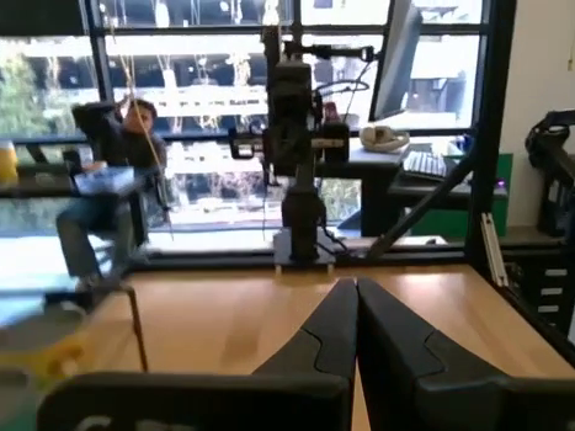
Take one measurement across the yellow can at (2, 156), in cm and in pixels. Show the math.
True span: about 21.8 cm
Edges: (0, 142), (6, 183)
Span in pixels = sqrt((6 - 0)^2 + (183 - 142)^2) = 41 px
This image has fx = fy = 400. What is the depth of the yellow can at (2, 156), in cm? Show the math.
Distance from the camera = focal length * true span / span in pixels = 400 * 21.8 / 41 = 212.7 cm
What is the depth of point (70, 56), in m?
3.105
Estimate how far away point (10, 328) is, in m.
0.299
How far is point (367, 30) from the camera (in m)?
3.384
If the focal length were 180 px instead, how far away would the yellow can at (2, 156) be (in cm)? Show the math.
Distance from the camera = focal length * true span / span in pixels = 180 * 21.8 / 41 = 95.7 cm
